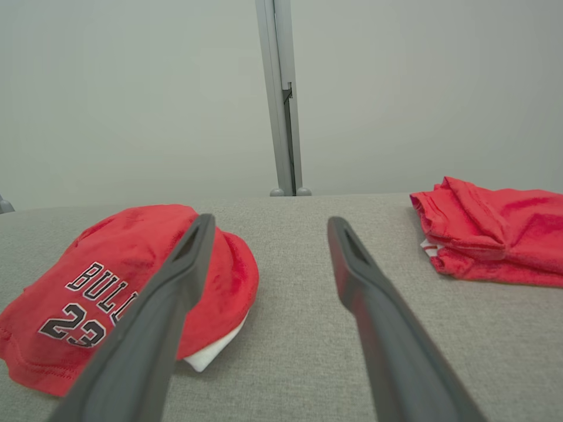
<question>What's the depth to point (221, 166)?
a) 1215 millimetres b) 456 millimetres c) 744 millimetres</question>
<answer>c) 744 millimetres</answer>
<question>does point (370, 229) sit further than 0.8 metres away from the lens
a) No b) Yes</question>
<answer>a) No</answer>
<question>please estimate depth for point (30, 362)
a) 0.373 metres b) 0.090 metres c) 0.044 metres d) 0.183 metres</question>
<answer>d) 0.183 metres</answer>
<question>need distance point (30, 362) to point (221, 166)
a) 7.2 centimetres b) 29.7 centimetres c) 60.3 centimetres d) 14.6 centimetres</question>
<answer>c) 60.3 centimetres</answer>
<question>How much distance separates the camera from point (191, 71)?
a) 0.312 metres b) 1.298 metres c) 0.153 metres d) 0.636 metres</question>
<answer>d) 0.636 metres</answer>
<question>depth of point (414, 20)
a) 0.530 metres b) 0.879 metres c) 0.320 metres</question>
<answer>a) 0.530 metres</answer>
